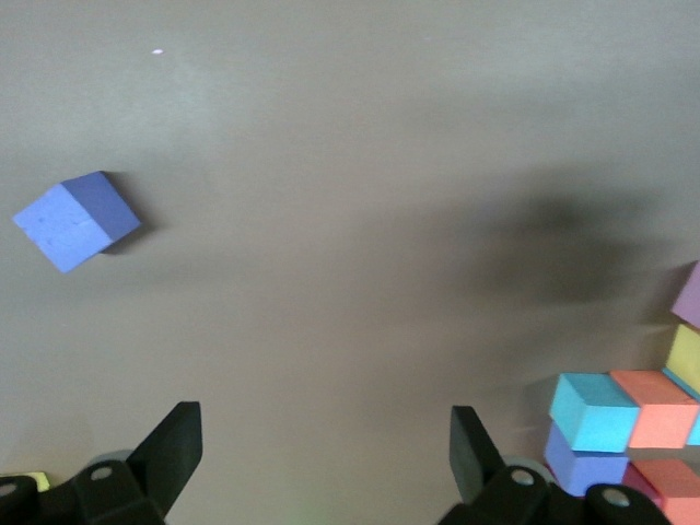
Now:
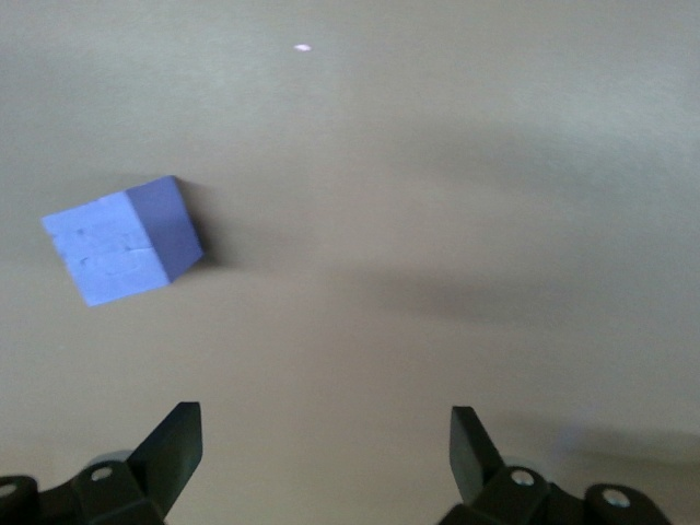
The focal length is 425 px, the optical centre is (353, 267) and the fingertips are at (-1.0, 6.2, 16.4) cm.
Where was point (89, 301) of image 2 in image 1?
[62, 270]
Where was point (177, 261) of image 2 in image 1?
[116, 227]
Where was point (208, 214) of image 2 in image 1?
[135, 194]
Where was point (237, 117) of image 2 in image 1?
[131, 116]
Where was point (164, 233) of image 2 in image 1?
[101, 208]
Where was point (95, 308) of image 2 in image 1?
[68, 276]
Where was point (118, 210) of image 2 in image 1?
[61, 197]
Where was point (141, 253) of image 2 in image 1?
[86, 224]
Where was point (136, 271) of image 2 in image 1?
[86, 238]
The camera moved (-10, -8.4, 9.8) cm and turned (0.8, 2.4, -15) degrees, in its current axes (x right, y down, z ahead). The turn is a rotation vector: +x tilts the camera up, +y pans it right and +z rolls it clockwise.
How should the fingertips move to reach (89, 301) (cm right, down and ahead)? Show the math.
In image 1: (62, 270)
Lens distortion: small
Corrected for the turn = (62, 270) rotated by (-0.8, -2.4, 15) degrees = (44, 196)
Parallax in y = 196 − 301 = -105 px
Pixels from centre = 196 − 267 = -71 px
Depth = (focal length × move down − pixels from centre × move ahead) / parallax = (425 × (-8.4) − (-71) × 9.8) / (-105) = (-3570 − (-695.8)) / (-105) = -2874.2 / (-105) = 27.4 cm
Right of the camera ≈ -17.3 cm
Down from the camera ≈ 2.2 cm
From the fingertips = (right, down, depth) − fingertips = (-17.3, 2.2, 27.4) − (-1.0, 6.2, 16.4) = (-16.3, -4.0, 11.0) cm
Between the fingers? no
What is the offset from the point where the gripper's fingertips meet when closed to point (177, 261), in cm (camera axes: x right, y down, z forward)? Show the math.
In image 1: (116, 227)
Lens distortion: small
Corrected for the turn = (116, 227) rotated by (-0.8, -2.4, 15) degrees = (111, 168)
Parallax in y = 168 − 261 = -93 px
Pixels from centre = 168 − 267 = -99 px
Depth = (focal length × move down − pixels from centre × move ahead) / parallax = (425 × (-8.4) − (-99) × 9.8) / (-93) = (-3570 − (-970.2)) / (-93) = -2599.8 / (-93) = 28.0 cm
Right of the camera = (x − centre x) × depth / focal length = (177 − 353) × 28.0 / 425 = -11.6 cm
Down from the camera = (y − centre y) × depth / focal length = (261 − 267) × 28.0 / 425 = -0.4 cm
From the fingertips = (right, down, depth) − fingertips = (-11.6, -0.4, 28.0) − (-1.0, 6.2, 16.4) = (-10.6, -6.6, 11.6) cm
Between the fingers? no
